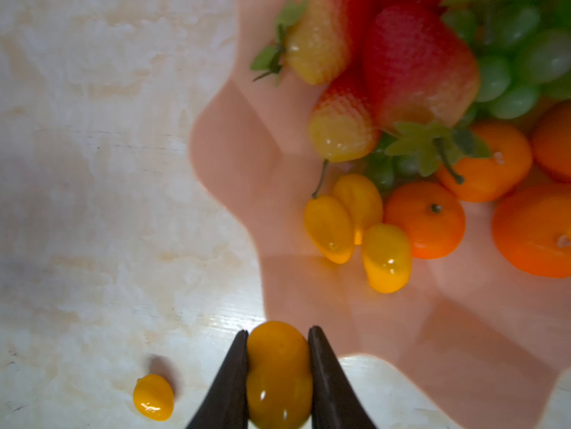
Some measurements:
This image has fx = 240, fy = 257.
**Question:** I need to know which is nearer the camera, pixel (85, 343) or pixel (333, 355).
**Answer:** Pixel (333, 355).

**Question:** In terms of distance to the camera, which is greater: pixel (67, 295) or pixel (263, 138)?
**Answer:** Pixel (67, 295).

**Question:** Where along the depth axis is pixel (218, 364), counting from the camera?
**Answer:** 206mm.

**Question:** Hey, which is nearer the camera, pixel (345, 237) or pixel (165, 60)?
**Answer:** Pixel (345, 237).

